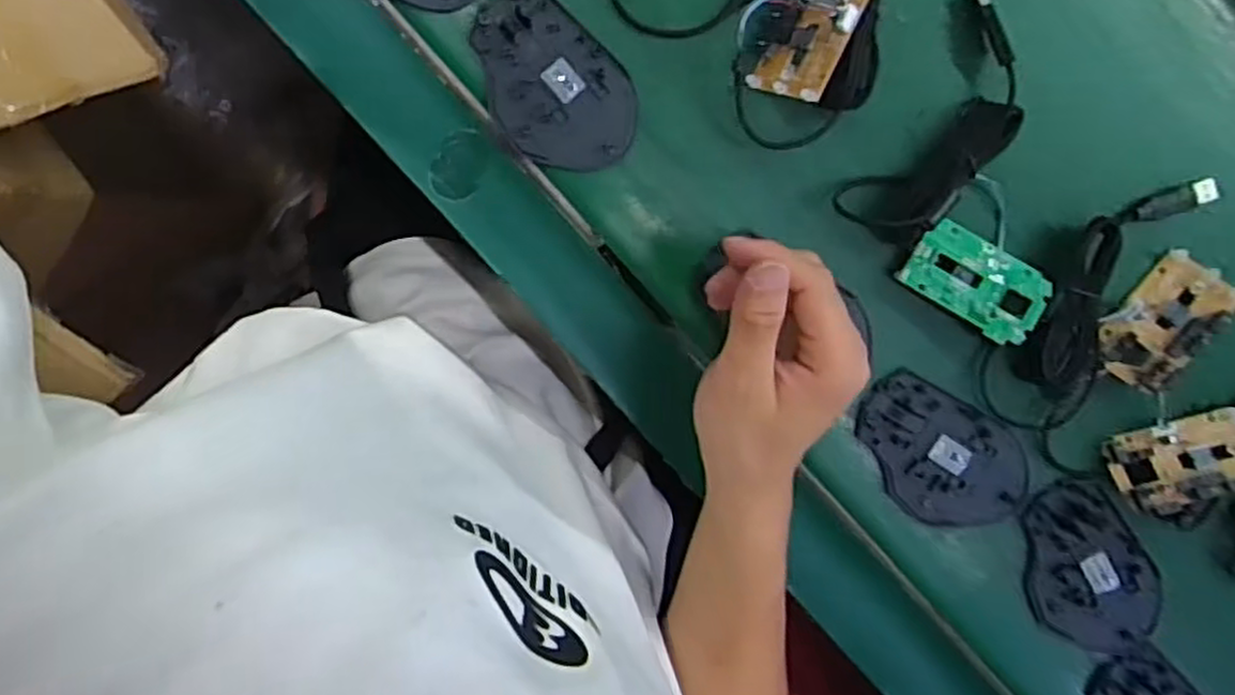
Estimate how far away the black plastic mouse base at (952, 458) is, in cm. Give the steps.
Opposite edges: (857, 407), (1022, 502)
Real size ≈ 11.2 cm
Apparent size = sqrt((1022 - 857)^2 + (502 - 407)^2) = 190 px
Focal length ≈ 790 px
Distance from the camera = focal length * real size / apparent size = 790 * 11.2 / 190 = 46.6 cm
